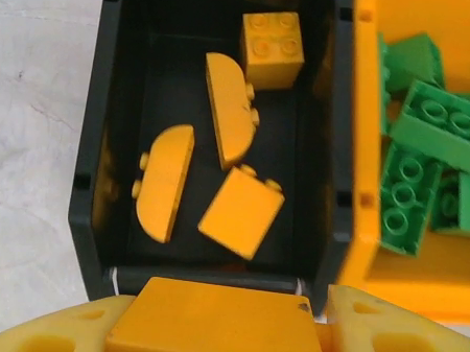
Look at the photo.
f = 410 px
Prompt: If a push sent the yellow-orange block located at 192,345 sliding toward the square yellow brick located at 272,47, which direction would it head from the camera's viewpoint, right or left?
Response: right

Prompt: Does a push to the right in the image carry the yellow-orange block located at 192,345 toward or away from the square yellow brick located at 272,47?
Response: toward

